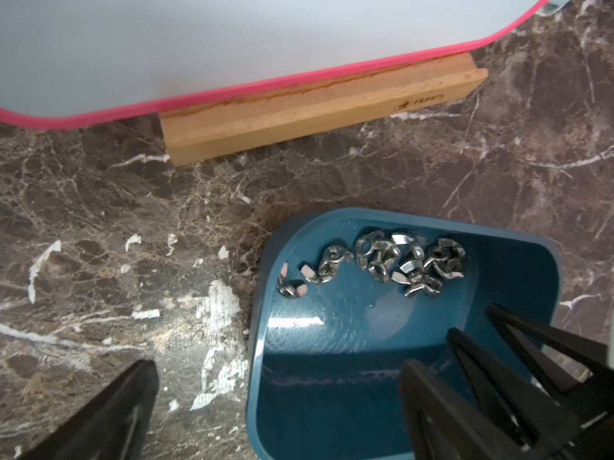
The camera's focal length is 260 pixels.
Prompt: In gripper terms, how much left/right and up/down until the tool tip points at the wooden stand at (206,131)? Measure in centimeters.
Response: left 3.2cm; up 7.1cm

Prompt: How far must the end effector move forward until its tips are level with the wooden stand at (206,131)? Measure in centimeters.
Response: 6.4cm

